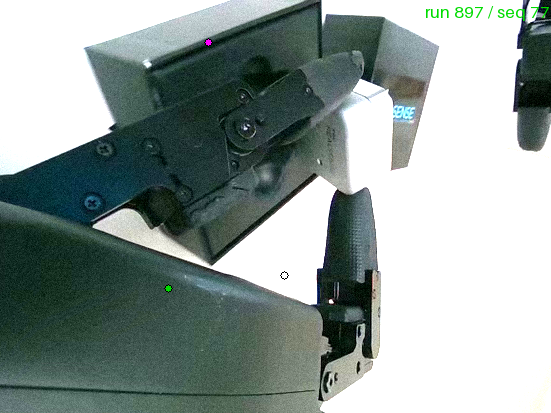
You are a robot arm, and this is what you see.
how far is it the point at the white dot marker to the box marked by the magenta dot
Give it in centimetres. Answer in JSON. {"value_cm": 19}
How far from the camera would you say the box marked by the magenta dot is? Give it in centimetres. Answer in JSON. {"value_cm": 12}
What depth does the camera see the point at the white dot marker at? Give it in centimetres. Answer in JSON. {"value_cm": 28}
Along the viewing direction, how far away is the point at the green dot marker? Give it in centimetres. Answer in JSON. {"value_cm": 6}
